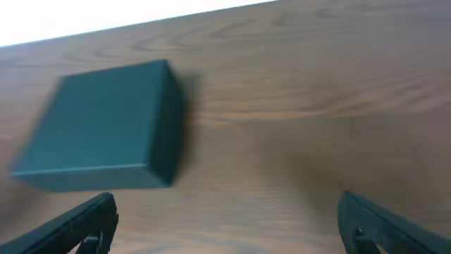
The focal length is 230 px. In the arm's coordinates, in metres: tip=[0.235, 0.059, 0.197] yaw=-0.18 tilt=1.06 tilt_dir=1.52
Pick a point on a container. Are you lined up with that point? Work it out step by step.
Container: pixel (106, 127)
Spot straight below the gripper: below the image
Offset right in the image ≈ -0.191 m
Offset up in the image ≈ 0.148 m
Image right, in the arm's axes = (cos(yaw), sin(yaw)) = (cos(-0.18), sin(-0.18)) = (0.984, -0.179)
Image up, in the arm's axes = (-sin(yaw), cos(yaw)) = (0.179, 0.984)
Move = offset right × image right + offset up × image up = -0.191 × (0.984, -0.179) + 0.148 × (0.179, 0.984) = (-0.161, 0.180) m
New position = tip + move = (0.235, 0.059) + (-0.161, 0.180) = (0.074, 0.239) m
Length of the move = √((-0.161)² + 0.180²) = 0.241 m
Lined up (within 0.02 m)? 0.241 ≥ 0.02, so no
